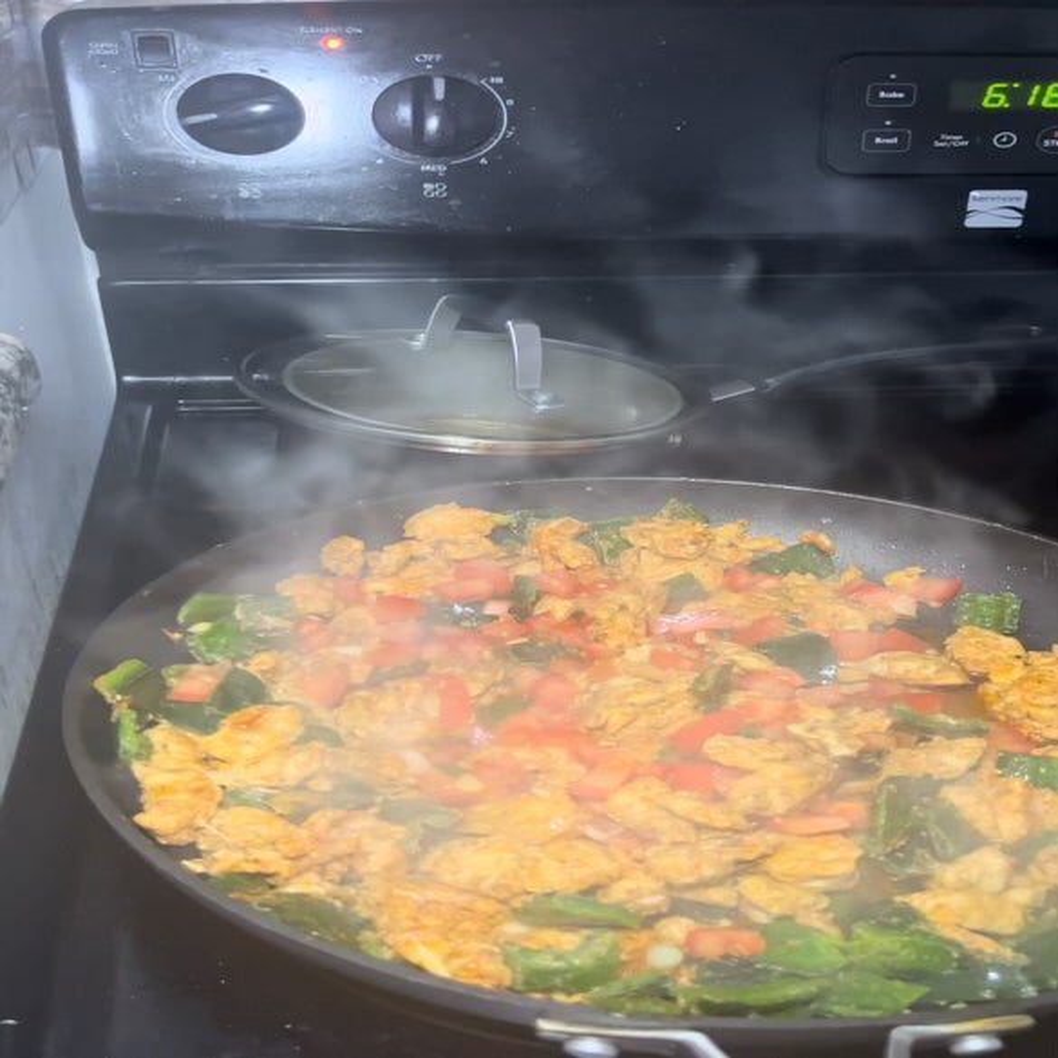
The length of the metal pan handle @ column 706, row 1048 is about 12.8cm.
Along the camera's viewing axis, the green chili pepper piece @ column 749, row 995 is 59.4cm out.
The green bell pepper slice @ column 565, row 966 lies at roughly 60.8cm from the camera.
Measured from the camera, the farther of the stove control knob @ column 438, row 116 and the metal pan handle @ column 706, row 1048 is the stove control knob.
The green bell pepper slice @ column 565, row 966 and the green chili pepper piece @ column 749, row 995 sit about 5.4cm from each other.
